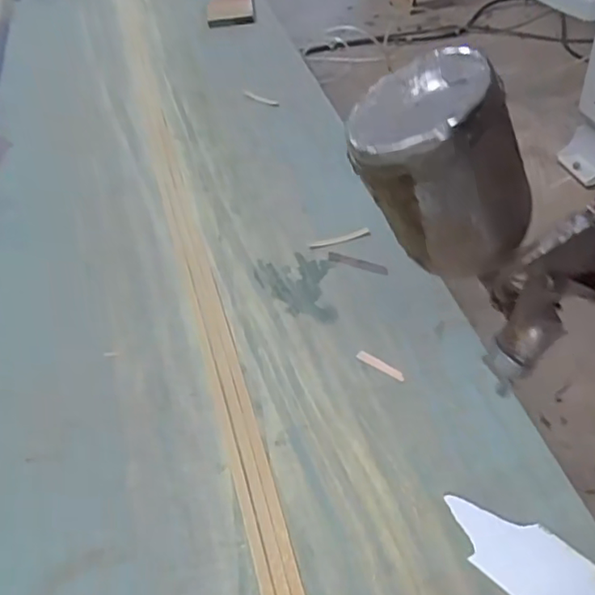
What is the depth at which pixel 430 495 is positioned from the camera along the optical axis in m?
0.611

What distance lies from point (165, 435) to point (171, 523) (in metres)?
0.116

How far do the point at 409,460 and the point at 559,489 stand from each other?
166 millimetres

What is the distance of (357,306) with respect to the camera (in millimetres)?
851

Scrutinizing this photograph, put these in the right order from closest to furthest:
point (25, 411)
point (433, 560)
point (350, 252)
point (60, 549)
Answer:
point (433, 560) < point (60, 549) < point (25, 411) < point (350, 252)

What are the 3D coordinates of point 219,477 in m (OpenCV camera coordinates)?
(-0.084, 0.204, 0.671)

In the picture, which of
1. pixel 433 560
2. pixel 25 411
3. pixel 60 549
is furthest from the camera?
pixel 25 411

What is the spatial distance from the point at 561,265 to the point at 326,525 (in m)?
0.429

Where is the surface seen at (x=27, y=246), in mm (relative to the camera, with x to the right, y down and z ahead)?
(-407, -70, 1010)

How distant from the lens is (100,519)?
2.156ft

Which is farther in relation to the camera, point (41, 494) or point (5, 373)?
point (5, 373)

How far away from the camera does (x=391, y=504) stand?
615 millimetres

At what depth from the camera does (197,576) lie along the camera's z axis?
0.588 m

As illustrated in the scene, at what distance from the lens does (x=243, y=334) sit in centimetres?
82.4

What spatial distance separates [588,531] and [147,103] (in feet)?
3.812

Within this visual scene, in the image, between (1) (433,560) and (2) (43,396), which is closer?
(1) (433,560)

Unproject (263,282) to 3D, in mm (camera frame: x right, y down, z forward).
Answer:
(-44, -17, 917)

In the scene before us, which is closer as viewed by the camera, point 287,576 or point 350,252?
point 287,576

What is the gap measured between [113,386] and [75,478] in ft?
0.420

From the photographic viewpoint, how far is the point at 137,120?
1.267 meters

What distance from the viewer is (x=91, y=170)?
3.749 ft

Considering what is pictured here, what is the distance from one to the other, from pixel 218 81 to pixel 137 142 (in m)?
0.248

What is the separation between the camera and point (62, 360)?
0.843 meters
